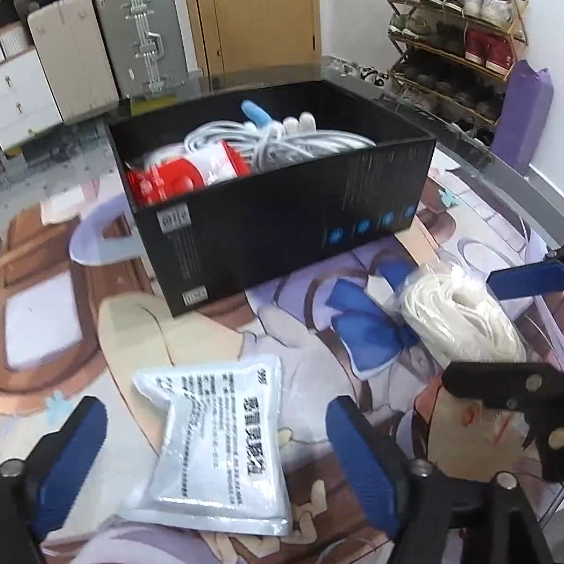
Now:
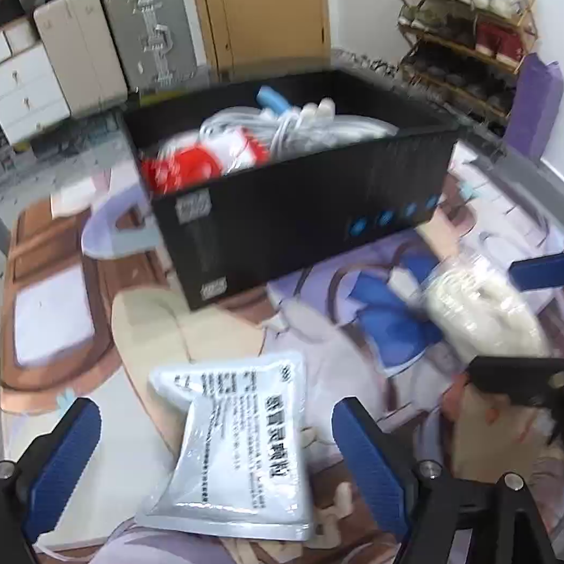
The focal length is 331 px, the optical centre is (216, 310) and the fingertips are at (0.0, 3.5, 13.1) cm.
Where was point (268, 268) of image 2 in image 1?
[247, 276]
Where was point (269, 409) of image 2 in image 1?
[247, 410]
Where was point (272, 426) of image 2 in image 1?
[249, 426]
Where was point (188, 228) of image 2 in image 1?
[170, 238]
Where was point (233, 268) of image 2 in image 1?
[213, 276]
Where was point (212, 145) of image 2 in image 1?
[196, 157]
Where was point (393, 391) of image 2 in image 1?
[368, 393]
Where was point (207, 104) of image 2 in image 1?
[192, 116]
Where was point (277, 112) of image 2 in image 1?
[259, 125]
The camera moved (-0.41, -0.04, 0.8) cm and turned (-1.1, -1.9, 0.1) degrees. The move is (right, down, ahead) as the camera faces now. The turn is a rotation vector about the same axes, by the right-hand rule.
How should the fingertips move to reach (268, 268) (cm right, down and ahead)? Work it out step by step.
Same point in image 1: (247, 276)
Lens distortion: small
Without the rotation = (247, 276) rotated by (1.1, 1.9, -0.1) degrees = (258, 269)
Disparity in x = 258 - 268 = -10 px
Pixels from centre = 258 - 216 = 42 px
Depth = (focal length * move right - pixels from centre * move ahead) / disparity = (331 * (-0.41) - 42 * 0.8) / (-10) = (-135.71 - 33.6) / (-10) = -169.31 / (-10) = 16.9 cm
Right of the camera = (x - centre x) * depth / focal length = (268 - 216) * 16.9 / 331 = 2.7 cm
Down from the camera = (y - centre y) * depth / focal length = (268 - 310) * 16.9 / 331 = -2.1 cm
From the fingertips = (right, down, depth) - fingertips = (2.7, -2.1, 16.9) - (0.0, 3.5, 13.1) = (2.7, -5.6, 3.8) cm
Between the fingers? no
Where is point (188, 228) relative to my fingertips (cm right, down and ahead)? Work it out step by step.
Same point in image 1: (170, 238)
Lens distortion: small
Without the rotation = (170, 238) rotated by (1.1, 1.9, -0.1) degrees = (181, 232)
Disparity in x = 181 - 188 = -7 px, too small to triangulate
Depth by eye ≈ 12.9 cm
Right of the camera = (x - centre x) * depth / focal length = (188 - 216) * 12.9 / 331 = -1.1 cm
Down from the camera = (y - centre y) * depth / focal length = (228 - 310) * 12.9 / 331 = -3.2 cm
From the fingertips = (right, down, depth) - fingertips = (-1.1, -3.2, 12.9) - (0.0, 3.5, 13.1) = (-1.1, -6.7, -0.2) cm
Between the fingers? no
